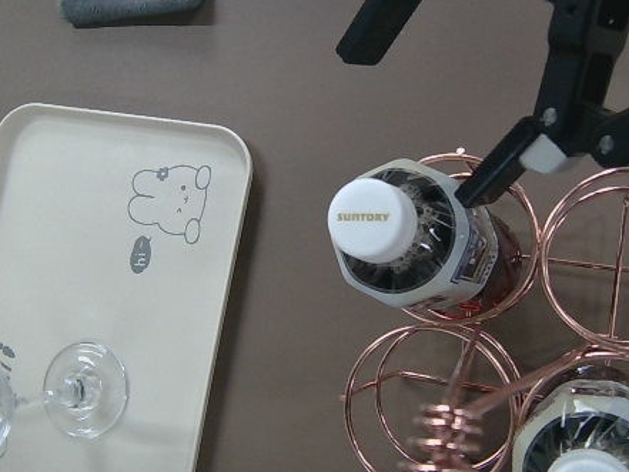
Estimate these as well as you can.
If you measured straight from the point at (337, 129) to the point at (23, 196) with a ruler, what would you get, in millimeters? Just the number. 259
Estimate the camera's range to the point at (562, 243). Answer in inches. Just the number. 16.9
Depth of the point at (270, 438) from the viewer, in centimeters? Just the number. 46.6
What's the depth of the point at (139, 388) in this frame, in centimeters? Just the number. 49.6
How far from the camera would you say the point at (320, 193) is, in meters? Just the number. 0.478
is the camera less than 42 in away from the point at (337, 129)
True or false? True
